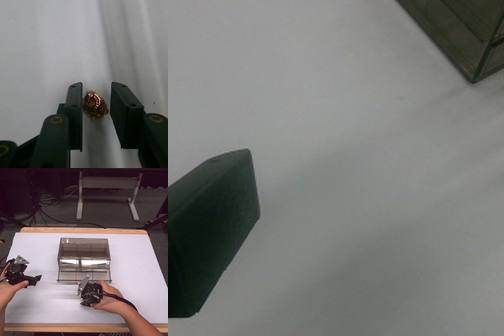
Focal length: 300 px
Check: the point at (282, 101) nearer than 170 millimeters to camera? no
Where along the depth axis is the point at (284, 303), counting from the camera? about 161 millimeters
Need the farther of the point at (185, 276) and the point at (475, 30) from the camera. the point at (475, 30)
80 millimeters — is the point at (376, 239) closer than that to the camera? no
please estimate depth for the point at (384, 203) about 174 millimeters
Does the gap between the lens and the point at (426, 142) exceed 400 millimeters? no
